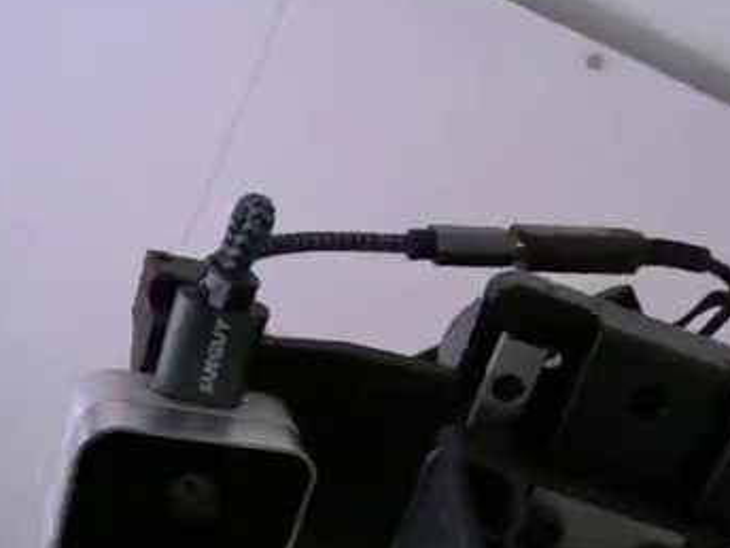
distance from camera to pixel (624, 202) (millimeters) = 845
depth of pixel (576, 536) (millimeters) = 134
Euclidean distance pixel (576, 536) to pixel (624, 202) (millimeters) = 756
pixel (355, 143) depth estimate (millimeters) = 847
